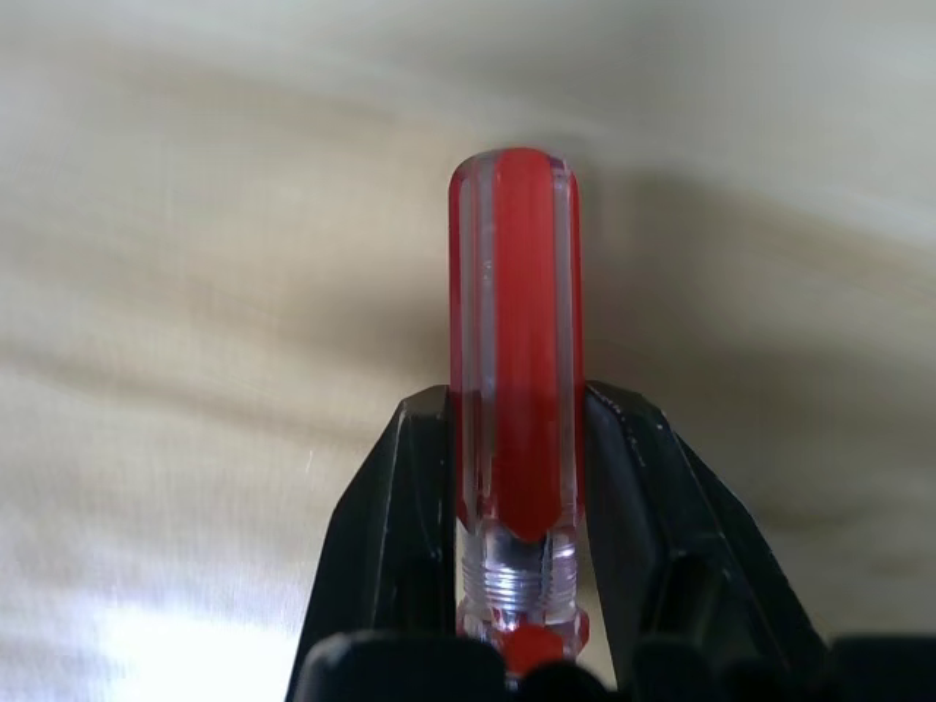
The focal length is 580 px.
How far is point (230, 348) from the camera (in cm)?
11.6
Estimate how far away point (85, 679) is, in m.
0.109
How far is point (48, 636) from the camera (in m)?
0.109
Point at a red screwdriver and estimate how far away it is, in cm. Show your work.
Pixel: (514, 394)
Edge pixels: (512, 148), (520, 632)
Size in pixels = sqrt((520 - 512)^2 + (632 - 148)^2) = 484 px
True size ≈ 7.9 cm
Depth = focal length * true size / size in pixels = 580 * 7.9 / 484 = 9.5 cm
